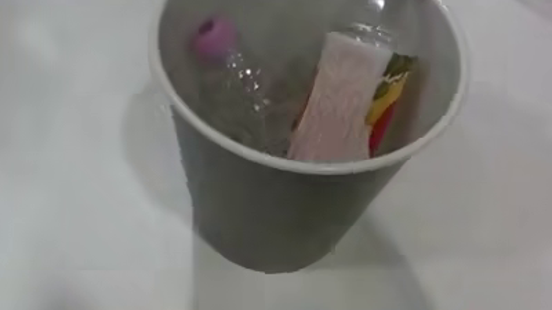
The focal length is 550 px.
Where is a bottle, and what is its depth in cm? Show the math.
Location: (359, 76)
Edge pixels: (325, 41), (410, 70)
Span in the image = √((410 - 325)² + (70 - 41)²) = 90 px
True span ≈ 6.5 cm
Distance = focal length · true span / span in the image = 550 · 6.5 / 90 = 39.7 cm
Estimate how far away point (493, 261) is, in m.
0.52
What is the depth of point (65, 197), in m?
0.54
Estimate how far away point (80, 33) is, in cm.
65.0
